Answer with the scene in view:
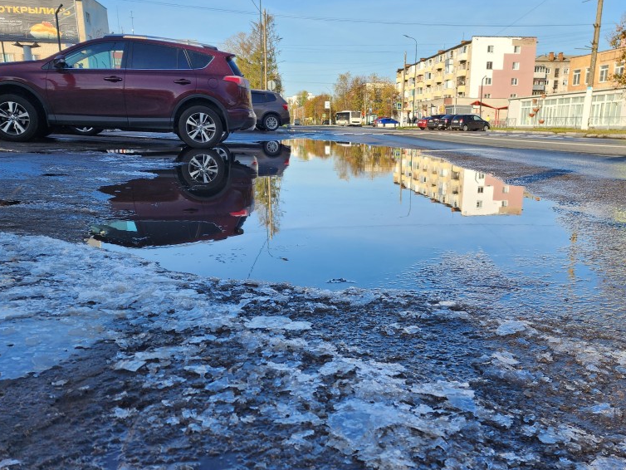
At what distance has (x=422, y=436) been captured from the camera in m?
1.45

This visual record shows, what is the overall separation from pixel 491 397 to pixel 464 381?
12 centimetres

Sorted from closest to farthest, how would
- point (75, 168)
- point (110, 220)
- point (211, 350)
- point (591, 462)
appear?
point (591, 462)
point (211, 350)
point (110, 220)
point (75, 168)

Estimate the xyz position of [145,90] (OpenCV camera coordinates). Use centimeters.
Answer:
(-282, -243, 922)

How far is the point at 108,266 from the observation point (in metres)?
2.93

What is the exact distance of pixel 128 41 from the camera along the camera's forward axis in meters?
9.15

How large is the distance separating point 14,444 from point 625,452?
163 centimetres

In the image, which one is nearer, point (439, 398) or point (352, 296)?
point (439, 398)

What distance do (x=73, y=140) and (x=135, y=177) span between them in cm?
581

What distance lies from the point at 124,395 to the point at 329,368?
66 cm

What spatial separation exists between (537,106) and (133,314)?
63.8 meters

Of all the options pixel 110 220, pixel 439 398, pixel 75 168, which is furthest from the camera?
pixel 75 168

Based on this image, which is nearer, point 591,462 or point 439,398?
point 591,462

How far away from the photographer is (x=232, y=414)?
61.1 inches

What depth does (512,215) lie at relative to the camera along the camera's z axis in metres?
4.91

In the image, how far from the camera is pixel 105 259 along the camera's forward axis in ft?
10.1

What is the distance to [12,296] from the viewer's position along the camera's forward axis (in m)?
2.42

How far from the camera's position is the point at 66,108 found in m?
9.21

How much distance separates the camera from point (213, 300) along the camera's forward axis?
8.18ft

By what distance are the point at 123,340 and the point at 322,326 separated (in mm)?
778

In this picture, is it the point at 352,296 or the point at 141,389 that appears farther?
the point at 352,296

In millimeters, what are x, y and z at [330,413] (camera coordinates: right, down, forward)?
(51, 531, 1560)

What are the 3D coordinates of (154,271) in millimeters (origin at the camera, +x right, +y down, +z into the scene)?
(-856, 198, 2913)
